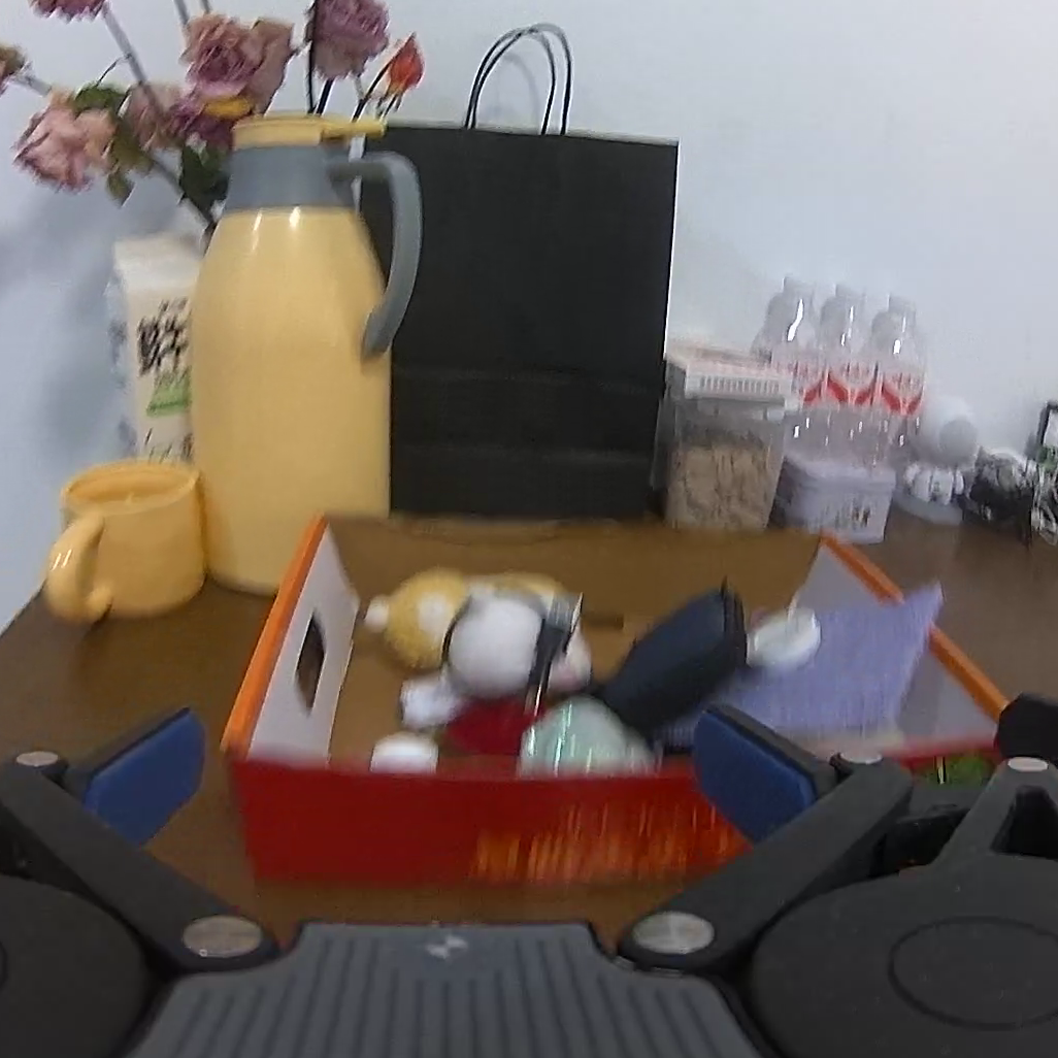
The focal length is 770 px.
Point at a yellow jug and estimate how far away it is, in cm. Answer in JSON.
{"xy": [297, 324], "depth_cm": 45.2}
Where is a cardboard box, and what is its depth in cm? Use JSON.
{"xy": [313, 705], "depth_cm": 35.2}
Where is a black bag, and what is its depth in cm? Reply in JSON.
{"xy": [526, 352], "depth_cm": 60.7}
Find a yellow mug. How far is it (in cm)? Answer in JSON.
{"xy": [125, 552], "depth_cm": 45.3}
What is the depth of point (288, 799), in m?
0.254
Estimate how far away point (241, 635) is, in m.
0.458
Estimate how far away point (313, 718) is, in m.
0.348
